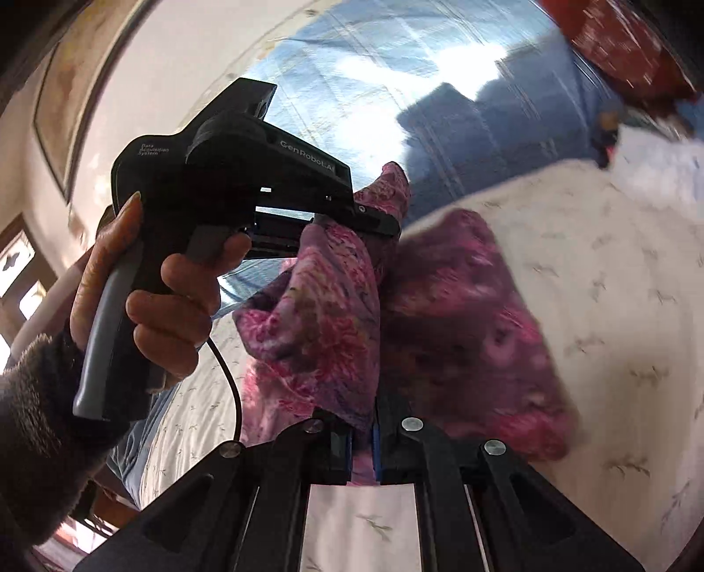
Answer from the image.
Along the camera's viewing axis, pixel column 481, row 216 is 245 millimetres out.
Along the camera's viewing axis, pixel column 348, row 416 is 82 millimetres out.
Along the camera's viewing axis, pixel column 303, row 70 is 303 millimetres out.
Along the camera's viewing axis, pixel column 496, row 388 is 115 millimetres out.
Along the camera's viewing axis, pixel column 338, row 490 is 123 millimetres out.
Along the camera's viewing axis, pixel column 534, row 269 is 158 millimetres out.
